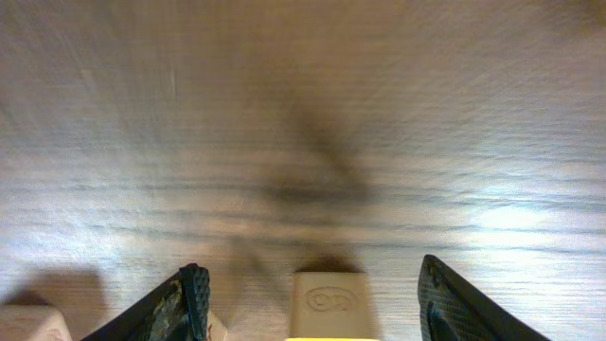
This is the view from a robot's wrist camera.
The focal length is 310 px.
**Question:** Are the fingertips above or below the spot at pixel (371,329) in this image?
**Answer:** above

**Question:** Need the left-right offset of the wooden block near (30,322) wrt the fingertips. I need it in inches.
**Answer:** left: 4 in

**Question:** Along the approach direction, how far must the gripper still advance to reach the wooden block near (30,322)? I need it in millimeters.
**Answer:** approximately 15 mm

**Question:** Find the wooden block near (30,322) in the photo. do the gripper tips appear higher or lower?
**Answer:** higher

